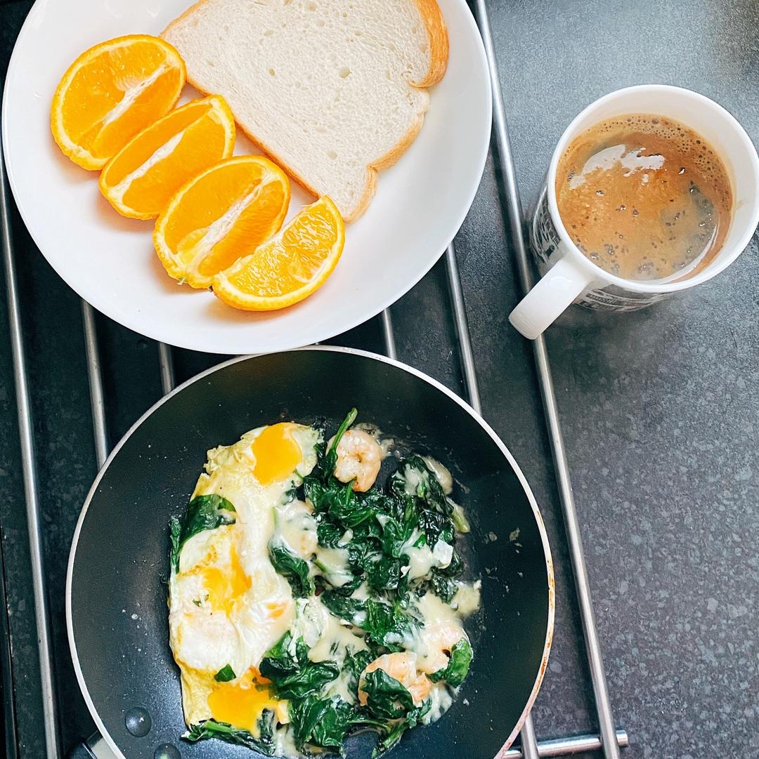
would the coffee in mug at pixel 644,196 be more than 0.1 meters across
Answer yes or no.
no
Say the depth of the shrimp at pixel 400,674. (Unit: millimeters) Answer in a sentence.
In this image, the depth of the shrimp at pixel 400,674 is roughly 559 millimeters.
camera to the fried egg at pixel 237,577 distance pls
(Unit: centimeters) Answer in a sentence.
The depth of the fried egg at pixel 237,577 is 56.7 centimeters.
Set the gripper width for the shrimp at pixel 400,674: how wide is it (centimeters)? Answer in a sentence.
Width-wise, the shrimp at pixel 400,674 comes in at 3.2 centimeters.
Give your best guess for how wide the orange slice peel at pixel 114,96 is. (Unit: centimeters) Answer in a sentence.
The estimated width of the orange slice peel at pixel 114,96 is 4.3 centimeters.
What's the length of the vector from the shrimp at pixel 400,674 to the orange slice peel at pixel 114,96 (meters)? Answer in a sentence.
Measured in 3D, the distance from the shrimp at pixel 400,674 to the orange slice peel at pixel 114,96 is 0.298 meters.
